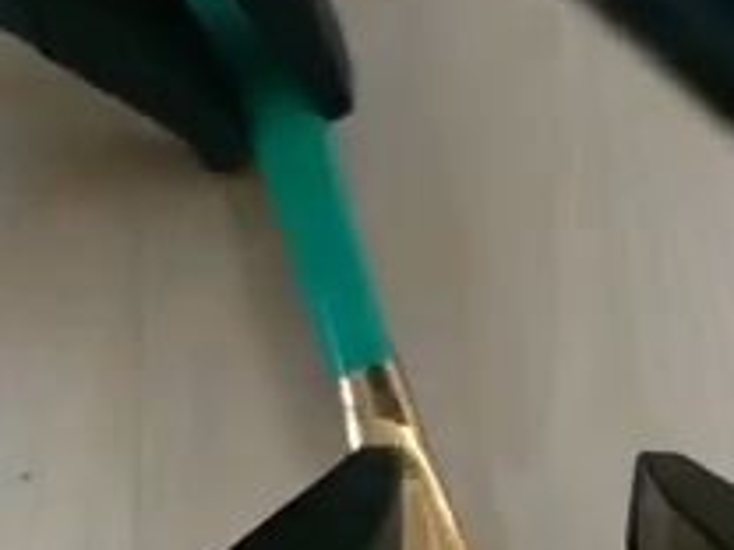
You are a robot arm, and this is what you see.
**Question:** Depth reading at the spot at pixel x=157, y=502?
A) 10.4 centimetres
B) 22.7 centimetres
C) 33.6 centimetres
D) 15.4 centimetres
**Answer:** D

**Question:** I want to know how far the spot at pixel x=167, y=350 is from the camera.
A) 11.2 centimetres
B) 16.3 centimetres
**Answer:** B

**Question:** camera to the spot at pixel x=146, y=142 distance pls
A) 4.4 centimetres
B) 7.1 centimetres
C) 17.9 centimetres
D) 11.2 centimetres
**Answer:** C

